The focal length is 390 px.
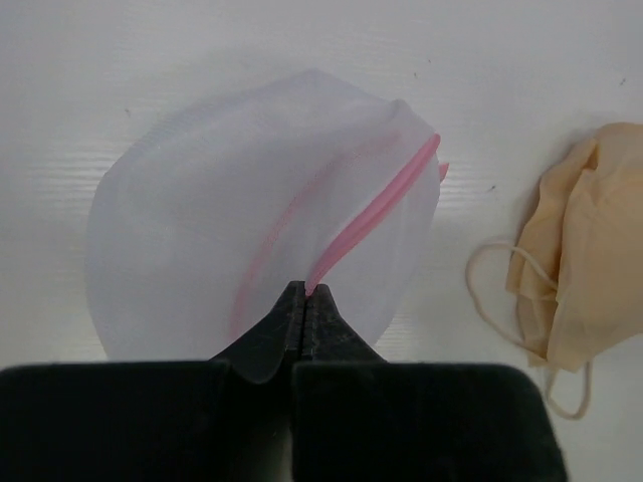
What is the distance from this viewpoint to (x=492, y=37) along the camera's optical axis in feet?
0.897

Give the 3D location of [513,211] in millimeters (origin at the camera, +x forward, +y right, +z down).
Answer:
(298, 145, -27)

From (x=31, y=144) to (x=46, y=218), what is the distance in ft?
0.134

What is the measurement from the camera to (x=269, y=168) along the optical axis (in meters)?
0.243

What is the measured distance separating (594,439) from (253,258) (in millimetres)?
352

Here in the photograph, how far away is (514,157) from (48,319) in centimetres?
32.8

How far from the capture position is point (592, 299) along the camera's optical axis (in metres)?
0.275

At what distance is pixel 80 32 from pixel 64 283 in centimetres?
13.9

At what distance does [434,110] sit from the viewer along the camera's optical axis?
27.0 cm

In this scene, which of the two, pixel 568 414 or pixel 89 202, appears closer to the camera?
pixel 89 202

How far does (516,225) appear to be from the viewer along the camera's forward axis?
30.1 centimetres

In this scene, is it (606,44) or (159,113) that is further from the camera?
(606,44)

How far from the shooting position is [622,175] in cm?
26.9

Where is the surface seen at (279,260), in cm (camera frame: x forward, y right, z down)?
(24.9, -2.8, 0.9)

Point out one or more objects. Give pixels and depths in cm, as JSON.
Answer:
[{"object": "laundry bag", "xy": [200, 202], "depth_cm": 23.5}]

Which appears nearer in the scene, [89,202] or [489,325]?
[89,202]

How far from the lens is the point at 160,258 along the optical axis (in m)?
0.234

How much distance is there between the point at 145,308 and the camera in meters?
0.237
